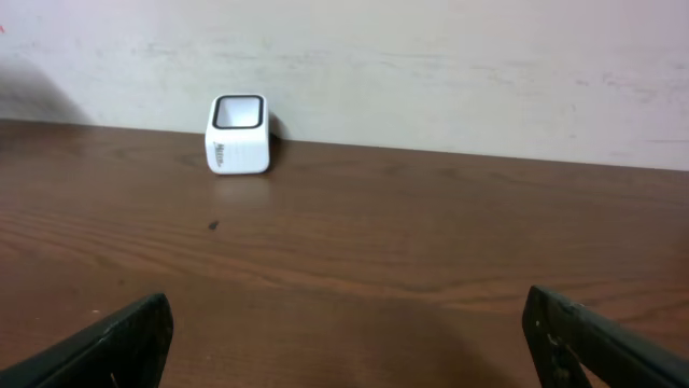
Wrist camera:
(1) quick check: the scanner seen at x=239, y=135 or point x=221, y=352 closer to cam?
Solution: point x=221, y=352
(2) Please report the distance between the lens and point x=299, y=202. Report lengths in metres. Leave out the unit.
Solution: 0.448
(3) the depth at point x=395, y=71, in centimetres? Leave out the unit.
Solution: 53.9
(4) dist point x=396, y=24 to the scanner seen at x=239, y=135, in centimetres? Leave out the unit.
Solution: 27.6
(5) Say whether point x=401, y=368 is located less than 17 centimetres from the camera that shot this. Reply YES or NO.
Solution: NO.
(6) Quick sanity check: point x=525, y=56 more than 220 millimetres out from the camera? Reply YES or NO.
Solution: YES.
